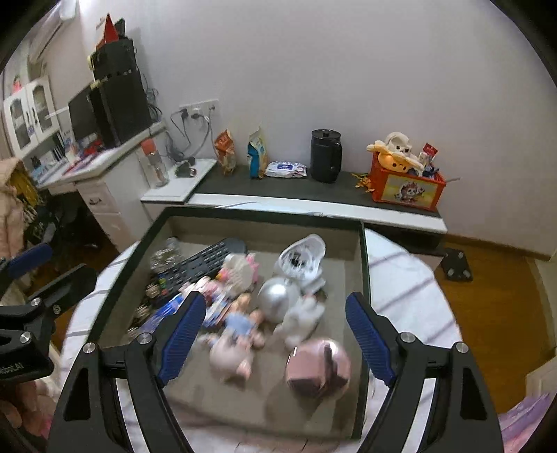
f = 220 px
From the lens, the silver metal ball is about 19.8cm away.
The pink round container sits 12.3cm from the camera.
